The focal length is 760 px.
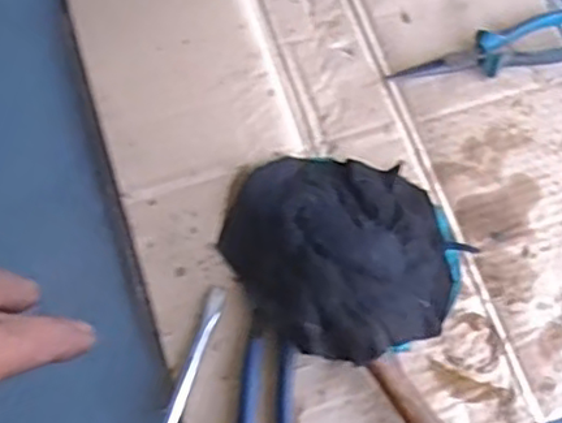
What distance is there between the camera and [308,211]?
24.93 inches

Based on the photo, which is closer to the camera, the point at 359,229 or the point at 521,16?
the point at 359,229

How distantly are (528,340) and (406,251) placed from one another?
121mm

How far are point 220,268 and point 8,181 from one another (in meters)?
0.20

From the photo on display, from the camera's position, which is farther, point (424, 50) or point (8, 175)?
point (424, 50)

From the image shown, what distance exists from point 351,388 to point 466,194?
201mm

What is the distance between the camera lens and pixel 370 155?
2.255 ft

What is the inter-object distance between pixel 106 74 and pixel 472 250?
1.196 ft

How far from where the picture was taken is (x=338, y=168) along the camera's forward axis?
2.202 feet

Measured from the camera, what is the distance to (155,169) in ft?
2.20

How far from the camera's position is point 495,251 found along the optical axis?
2.145ft

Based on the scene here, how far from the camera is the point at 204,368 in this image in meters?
0.61

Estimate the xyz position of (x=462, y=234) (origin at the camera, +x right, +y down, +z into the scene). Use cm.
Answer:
(15.7, 2.0, 66.4)

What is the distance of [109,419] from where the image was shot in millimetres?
603

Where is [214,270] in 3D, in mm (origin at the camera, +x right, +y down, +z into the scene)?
(-56, 49, 637)

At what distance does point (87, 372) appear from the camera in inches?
24.16

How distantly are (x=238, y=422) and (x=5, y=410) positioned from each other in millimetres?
184

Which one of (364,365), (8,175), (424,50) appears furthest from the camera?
(424,50)

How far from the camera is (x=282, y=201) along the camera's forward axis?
2.101ft

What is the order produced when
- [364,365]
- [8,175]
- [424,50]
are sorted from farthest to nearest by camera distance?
1. [424,50]
2. [8,175]
3. [364,365]

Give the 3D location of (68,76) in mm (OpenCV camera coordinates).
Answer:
(-199, -127, 709)

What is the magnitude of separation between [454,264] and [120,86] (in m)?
0.34

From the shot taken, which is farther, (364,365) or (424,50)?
(424,50)
